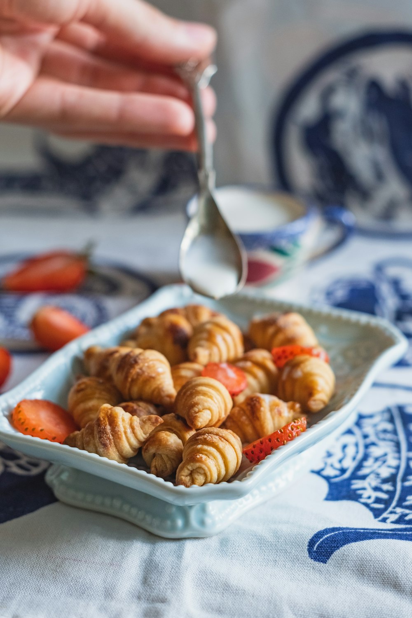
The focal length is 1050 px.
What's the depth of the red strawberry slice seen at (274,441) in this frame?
42.0 cm.
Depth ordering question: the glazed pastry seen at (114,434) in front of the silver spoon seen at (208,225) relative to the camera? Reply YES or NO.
YES.
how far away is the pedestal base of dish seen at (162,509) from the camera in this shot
41.8 cm.
